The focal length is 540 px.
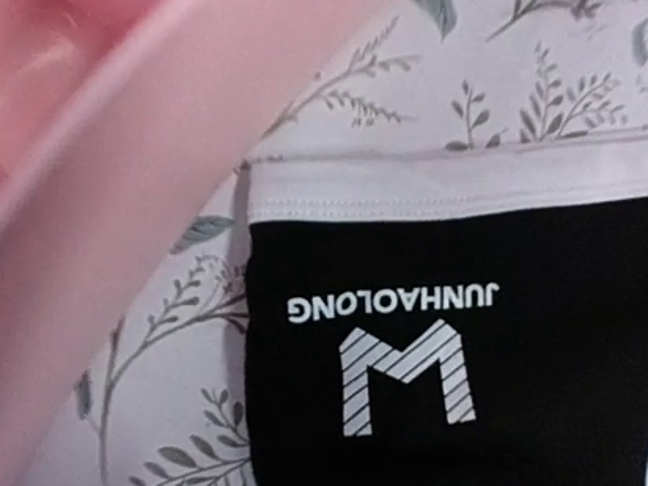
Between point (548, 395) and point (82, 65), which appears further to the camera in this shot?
point (82, 65)

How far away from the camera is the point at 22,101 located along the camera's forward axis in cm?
16.2

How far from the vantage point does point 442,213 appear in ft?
0.498

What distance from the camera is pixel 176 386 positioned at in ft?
0.479

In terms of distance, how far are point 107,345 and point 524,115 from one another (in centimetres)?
14.5

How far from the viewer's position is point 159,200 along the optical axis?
121 mm

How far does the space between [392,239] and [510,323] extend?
0.133 feet

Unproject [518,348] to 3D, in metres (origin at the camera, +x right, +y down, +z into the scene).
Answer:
(0.053, 0.029, 0.139)

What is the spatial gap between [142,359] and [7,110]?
9.8 centimetres

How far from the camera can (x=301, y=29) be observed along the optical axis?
0.404ft

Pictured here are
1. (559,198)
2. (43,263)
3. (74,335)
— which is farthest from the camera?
(559,198)

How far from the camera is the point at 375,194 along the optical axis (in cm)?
15.4

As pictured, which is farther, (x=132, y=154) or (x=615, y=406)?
(x=615, y=406)

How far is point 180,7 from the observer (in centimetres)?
7.5

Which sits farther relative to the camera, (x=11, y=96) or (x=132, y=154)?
(x=11, y=96)

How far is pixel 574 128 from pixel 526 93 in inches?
0.76

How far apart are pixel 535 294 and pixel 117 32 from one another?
0.153 metres

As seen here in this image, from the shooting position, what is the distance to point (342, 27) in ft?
0.489

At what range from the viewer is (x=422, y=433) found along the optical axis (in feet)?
0.439

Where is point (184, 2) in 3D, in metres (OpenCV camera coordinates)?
(-0.022, -0.037, 0.075)

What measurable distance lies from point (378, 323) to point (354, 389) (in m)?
0.019

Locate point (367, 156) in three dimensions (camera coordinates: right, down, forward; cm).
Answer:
(1.3, -2.6, 15.6)

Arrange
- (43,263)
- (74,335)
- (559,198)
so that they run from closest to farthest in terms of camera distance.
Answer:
1. (43,263)
2. (74,335)
3. (559,198)
